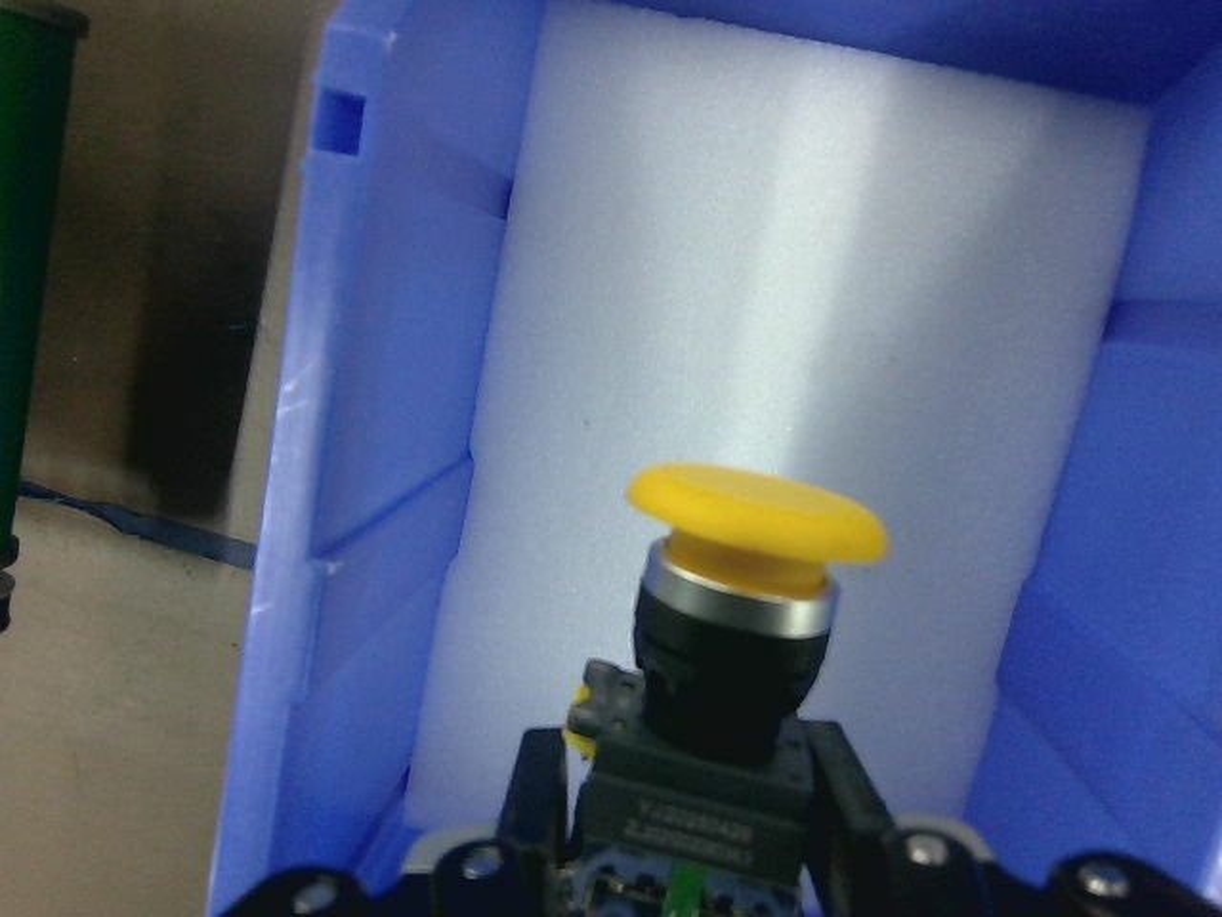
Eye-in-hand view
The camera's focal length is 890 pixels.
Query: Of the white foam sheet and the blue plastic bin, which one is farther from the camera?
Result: The white foam sheet.
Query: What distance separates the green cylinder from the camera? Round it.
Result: 24 centimetres.
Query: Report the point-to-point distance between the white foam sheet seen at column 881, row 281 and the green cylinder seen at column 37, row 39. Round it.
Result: 24 centimetres.
